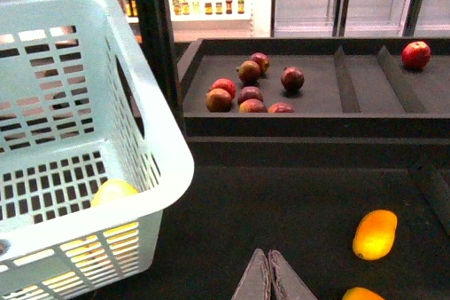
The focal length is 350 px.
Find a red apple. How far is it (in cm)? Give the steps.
Position in the image: (415, 55)
Endpoints: (406, 45), (425, 64)
Size in the image = √((425 − 406)² + (64 − 45)²) = 27 px
Actual size ≈ 9.4 cm
Depth = focal length × actual size / size in the image = 350 × 9.4 / 27 = 121.9 cm
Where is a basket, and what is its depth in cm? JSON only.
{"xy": [45, 126], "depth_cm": 42.9}
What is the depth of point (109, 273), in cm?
31.6
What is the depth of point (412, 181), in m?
0.772
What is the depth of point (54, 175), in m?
0.444
